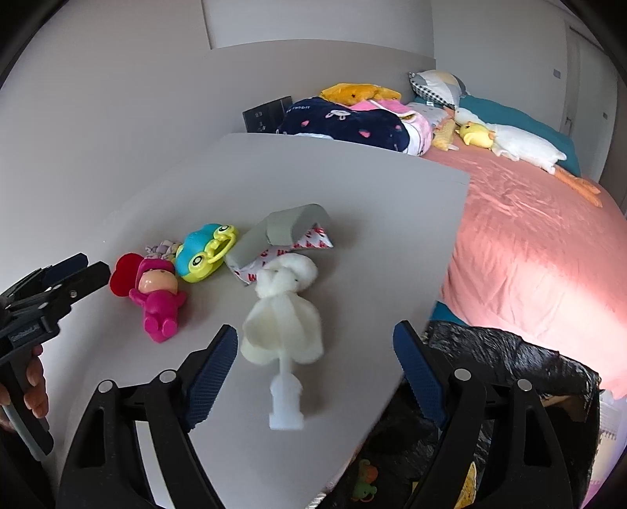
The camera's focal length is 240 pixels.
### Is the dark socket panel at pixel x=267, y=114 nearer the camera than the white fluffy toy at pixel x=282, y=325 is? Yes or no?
No

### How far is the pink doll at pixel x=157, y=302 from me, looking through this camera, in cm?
13.6 cm

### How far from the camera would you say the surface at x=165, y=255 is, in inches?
7.7 in

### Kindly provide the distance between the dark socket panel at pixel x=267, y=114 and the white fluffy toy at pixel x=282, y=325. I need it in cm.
57.9 cm

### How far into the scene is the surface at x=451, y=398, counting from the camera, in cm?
6.2 cm

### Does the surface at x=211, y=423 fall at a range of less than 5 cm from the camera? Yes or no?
No

